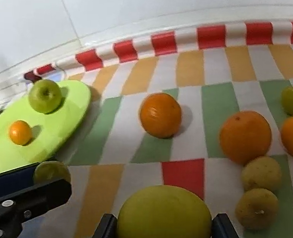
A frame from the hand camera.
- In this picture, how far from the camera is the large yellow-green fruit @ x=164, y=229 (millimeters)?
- 96 millimeters
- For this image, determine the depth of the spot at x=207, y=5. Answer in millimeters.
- 331 millimeters
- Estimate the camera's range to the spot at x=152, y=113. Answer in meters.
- 0.205 meters
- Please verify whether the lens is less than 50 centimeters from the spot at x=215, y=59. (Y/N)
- Y
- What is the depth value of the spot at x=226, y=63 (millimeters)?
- 305 millimeters
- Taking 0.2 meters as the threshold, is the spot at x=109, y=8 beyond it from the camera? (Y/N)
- Y
